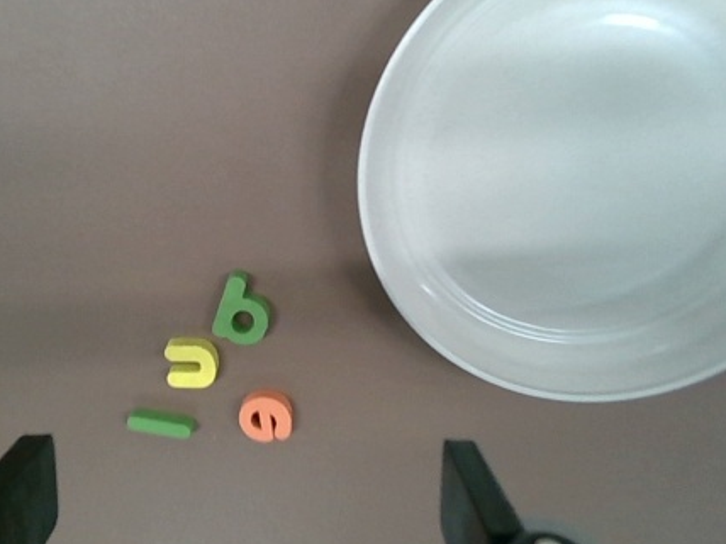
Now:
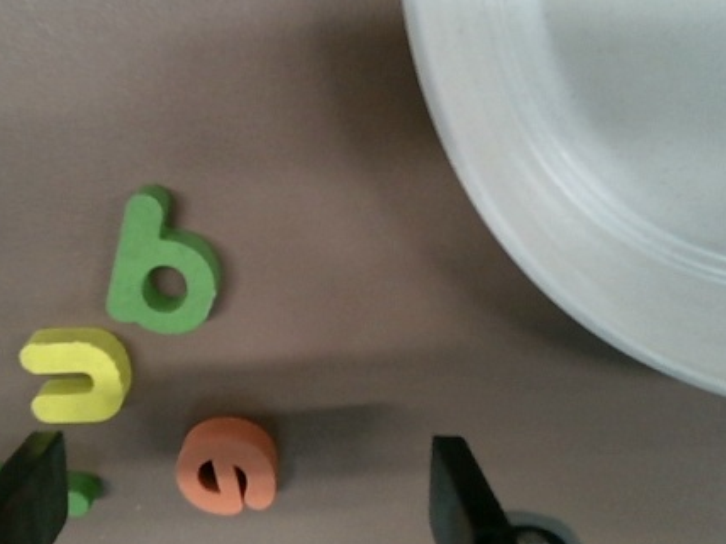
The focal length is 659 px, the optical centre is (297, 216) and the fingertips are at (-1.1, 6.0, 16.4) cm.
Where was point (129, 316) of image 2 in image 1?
[223, 334]
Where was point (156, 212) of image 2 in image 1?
[242, 285]
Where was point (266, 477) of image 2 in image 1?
[286, 421]
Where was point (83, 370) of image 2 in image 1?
[197, 360]
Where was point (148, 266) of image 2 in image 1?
[235, 311]
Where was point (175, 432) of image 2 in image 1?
[240, 394]
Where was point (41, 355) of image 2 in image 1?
[175, 351]
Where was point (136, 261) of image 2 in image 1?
[229, 308]
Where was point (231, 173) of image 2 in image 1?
[279, 267]
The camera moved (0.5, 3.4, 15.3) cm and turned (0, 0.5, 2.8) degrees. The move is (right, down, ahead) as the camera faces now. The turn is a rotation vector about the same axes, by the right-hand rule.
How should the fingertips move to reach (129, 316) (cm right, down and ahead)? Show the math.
Same point in image 1: (223, 334)
Lens distortion: small
Corrected for the turn = (223, 334) rotated by (0, -0.5, -2.8) degrees = (223, 338)
Shift in x = 223 − 129 = 94 px
Pixels from centre = 223 − 297 = -74 px
Depth = (focal length × move right − pixels from centre × move ahead) / shift = (659 × 0.5 − (-74) × 15.3) / 94 = (329.5 − (-1132.2)) / 94 = 1461.7 / 94 = 15.6 cm
Right of the camera = (x − centre x) × depth / focal length = (129 − 297) × 15.6 / 659 = -4.0 cm
Down from the camera = (y − centre y) × depth / focal length = (316 − 216) × 15.6 / 659 = 2.4 cm
From the fingertips = (right, down, depth) − fingertips = (-4.0, 2.4, 15.6) − (-1.1, 6.0, 16.4) = (-2.9, -3.6, -0.8) cm
Between the fingers? no
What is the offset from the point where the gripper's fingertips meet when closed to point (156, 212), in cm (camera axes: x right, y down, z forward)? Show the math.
Same point in image 1: (242, 285)
Lens distortion: small
Corrected for the turn = (242, 285) rotated by (0, -0.5, -2.8) degrees = (240, 288)
Shift in x = 240 − 156 = 84 px
Pixels from centre = 240 − 297 = -57 px
Depth = (focal length × move right − pixels from centre × move ahead) / shift = (659 × 0.5 − (-57) × 15.3) / 84 = (329.5 − (-872.1)) / 84 = 1201.6 / 84 = 14.3 cm
Right of the camera = (x − centre x) × depth / focal length = (156 − 297) × 14.3 / 659 = -3.1 cm
Down from the camera = (y − centre y) × depth / focal length = (212 − 216) × 14.3 / 659 = -0.1 cm
From the fingertips = (right, down, depth) − fingertips = (-3.1, -0.1, 14.3) − (-1.1, 6.0, 16.4) = (-2.0, -6.1, -2.1) cm
Between the fingers? no
